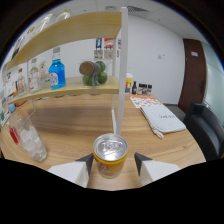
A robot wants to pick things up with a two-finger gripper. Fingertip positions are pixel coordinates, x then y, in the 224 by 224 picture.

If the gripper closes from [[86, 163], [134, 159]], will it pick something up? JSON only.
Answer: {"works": true}

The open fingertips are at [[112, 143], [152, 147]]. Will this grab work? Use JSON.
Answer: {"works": false, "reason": "finger_hits_object"}

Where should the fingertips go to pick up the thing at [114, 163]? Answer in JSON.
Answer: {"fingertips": [[88, 154], [130, 155]]}

